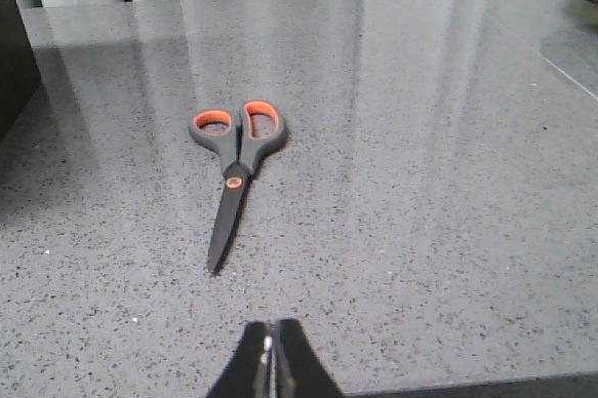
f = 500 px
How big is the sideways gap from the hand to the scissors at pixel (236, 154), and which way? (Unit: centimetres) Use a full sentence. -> The left/right gap between the gripper fingers and the scissors at pixel (236, 154) measures 2.4 centimetres to the left.
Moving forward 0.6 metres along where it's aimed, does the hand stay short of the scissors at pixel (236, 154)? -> no
